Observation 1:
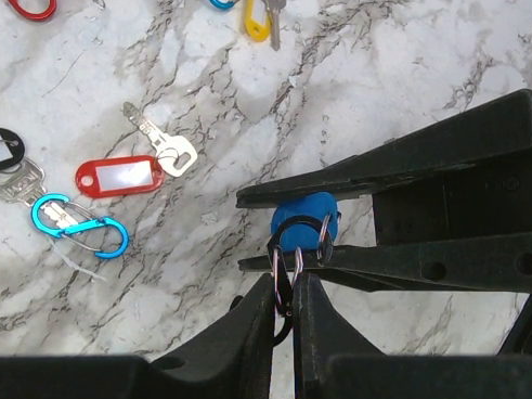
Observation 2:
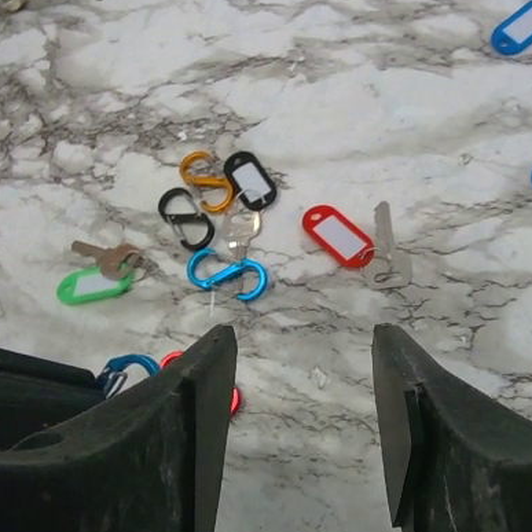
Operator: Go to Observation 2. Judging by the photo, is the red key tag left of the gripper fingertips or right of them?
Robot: right
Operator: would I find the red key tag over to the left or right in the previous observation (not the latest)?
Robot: left
